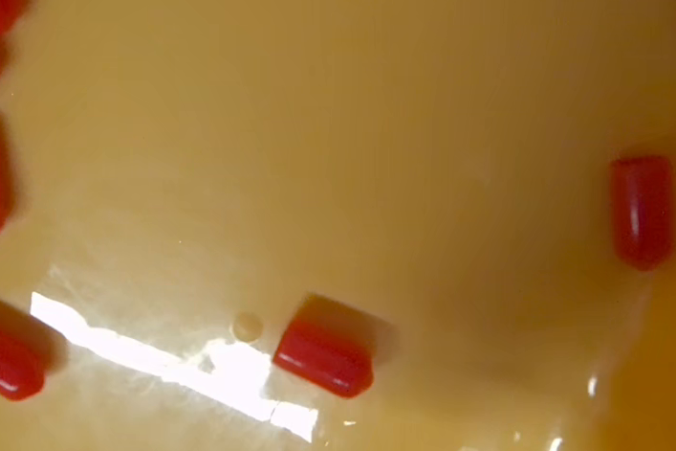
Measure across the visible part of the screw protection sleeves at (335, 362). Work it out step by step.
Physical size ≈ 1.9 cm
Edge pixels: (281, 337), (372, 380)
Size in pixels = √((372 − 281)² + (380 − 337)²) = 101 px
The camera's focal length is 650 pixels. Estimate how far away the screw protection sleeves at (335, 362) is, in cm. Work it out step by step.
Depth = focal length × physical size / size in pixels = 650 × 1.9 / 101 = 12.2 cm
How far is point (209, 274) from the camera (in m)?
0.121
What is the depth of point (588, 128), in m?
0.110
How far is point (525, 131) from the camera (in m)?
0.110
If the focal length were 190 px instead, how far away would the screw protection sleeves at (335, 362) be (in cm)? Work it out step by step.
Depth = focal length × physical size / size in pixels = 190 × 1.9 / 101 = 3.6 cm
